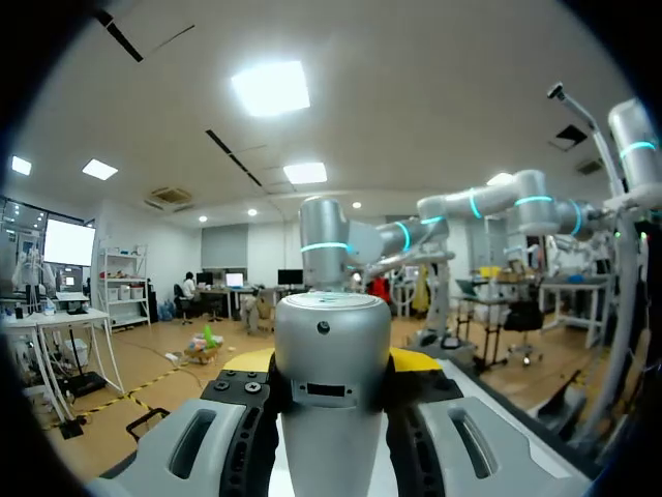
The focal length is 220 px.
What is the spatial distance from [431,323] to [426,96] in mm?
2320

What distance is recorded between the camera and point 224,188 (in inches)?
135.25

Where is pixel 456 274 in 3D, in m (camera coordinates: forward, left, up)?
(4.313, -2.655, -0.410)

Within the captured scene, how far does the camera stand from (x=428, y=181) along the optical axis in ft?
11.67

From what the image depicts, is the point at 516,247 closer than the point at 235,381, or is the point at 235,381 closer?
the point at 235,381

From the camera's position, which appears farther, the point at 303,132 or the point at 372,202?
the point at 372,202

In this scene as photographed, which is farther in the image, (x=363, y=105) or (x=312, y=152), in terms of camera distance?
(x=312, y=152)

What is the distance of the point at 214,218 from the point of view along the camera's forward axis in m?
4.70

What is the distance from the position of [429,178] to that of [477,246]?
1.98 metres

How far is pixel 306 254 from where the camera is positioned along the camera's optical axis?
454 mm

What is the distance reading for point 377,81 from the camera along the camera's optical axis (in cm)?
144.2

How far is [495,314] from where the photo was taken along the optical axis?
1.76 meters

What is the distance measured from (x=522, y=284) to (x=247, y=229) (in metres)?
6.17

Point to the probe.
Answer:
(331,384)

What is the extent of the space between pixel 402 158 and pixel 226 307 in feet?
15.96

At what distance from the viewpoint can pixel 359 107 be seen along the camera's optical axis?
181.6 centimetres

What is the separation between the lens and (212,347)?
2.16 metres

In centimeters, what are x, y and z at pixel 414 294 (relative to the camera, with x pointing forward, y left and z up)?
(418.6, -157.3, -77.2)
